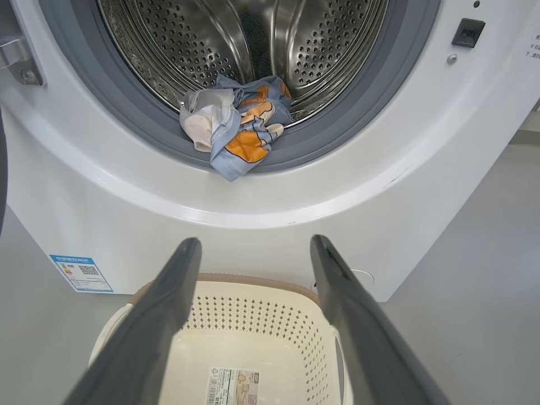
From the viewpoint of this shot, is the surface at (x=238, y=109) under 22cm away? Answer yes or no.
No.
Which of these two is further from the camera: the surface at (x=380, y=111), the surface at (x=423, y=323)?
The surface at (x=423, y=323).
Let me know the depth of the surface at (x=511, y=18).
21.8cm.
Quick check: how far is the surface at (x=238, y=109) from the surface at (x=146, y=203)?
17.7cm.
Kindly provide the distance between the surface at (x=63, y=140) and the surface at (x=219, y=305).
31.4cm.
